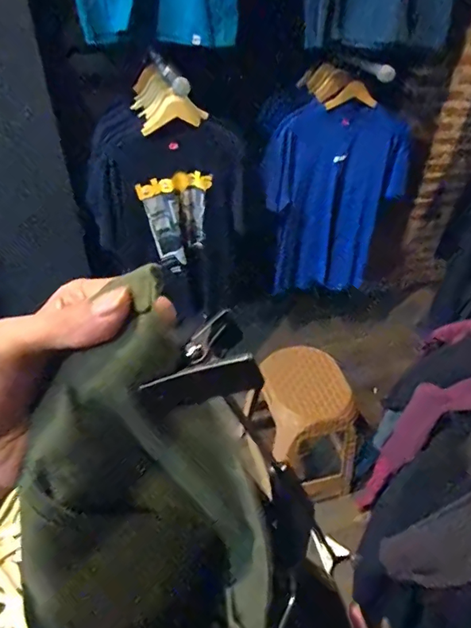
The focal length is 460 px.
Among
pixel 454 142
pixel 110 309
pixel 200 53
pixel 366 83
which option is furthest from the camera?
pixel 454 142

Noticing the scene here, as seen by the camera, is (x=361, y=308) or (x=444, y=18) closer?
(x=444, y=18)

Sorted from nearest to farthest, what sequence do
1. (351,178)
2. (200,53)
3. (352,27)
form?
1. (200,53)
2. (352,27)
3. (351,178)

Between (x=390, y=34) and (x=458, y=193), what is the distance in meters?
1.01

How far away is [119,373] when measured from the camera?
0.18m

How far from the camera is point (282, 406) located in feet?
4.51

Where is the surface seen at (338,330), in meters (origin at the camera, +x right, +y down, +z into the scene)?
(0.540, 0.089, 2.415)

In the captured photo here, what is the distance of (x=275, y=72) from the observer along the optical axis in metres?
1.39

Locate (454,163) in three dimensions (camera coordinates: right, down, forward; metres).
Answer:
(1.007, -0.690, 2.106)

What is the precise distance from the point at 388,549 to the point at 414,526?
3.36 inches

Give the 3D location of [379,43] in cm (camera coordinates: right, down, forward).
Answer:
(43.9, -82.6, 139.7)

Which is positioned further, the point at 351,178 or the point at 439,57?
the point at 351,178

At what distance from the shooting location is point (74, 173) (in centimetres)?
161.8

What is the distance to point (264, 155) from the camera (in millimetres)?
1567

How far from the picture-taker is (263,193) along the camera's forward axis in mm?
1666

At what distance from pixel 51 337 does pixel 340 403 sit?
130.6 cm

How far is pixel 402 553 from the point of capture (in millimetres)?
848

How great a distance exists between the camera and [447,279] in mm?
2202

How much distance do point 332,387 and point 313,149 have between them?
823 millimetres

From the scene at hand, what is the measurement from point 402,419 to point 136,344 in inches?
37.45

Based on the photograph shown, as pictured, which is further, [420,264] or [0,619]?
[420,264]

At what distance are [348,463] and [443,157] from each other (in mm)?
1466

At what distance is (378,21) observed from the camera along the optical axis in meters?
1.36
